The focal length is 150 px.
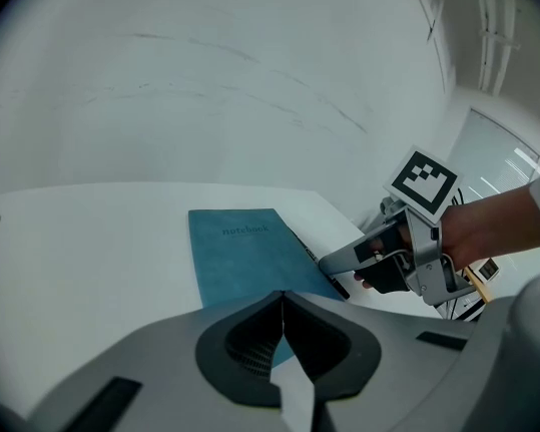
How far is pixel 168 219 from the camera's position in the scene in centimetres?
20.2

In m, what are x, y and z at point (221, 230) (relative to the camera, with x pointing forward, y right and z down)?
(0.205, -0.067, 0.019)

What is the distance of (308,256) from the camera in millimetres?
212

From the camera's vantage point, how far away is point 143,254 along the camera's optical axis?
147mm

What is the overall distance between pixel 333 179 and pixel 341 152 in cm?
16.4

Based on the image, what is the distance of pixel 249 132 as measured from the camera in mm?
465

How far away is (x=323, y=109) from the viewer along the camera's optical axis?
510 millimetres

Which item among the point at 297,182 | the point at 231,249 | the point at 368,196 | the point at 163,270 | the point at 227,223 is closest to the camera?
the point at 163,270

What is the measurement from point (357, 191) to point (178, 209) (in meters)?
1.13

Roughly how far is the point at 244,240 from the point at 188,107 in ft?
1.33

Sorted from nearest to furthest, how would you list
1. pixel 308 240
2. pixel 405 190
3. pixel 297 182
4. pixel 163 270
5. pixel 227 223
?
1. pixel 405 190
2. pixel 163 270
3. pixel 227 223
4. pixel 308 240
5. pixel 297 182

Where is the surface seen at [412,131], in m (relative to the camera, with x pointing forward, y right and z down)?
(0.866, 1.184, -0.718)

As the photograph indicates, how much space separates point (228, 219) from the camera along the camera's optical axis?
22.9 centimetres

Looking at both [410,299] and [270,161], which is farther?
[270,161]

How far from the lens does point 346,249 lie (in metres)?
0.16

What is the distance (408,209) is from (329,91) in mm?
605

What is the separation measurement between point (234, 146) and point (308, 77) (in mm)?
355

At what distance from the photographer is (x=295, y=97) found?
44.2 centimetres

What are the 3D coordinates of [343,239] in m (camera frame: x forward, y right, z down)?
(0.307, 0.160, 0.051)

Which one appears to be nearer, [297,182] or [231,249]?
[231,249]

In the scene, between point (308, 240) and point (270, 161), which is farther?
point (270, 161)

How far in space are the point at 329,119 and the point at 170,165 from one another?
625 mm

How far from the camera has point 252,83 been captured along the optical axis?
1.202 ft
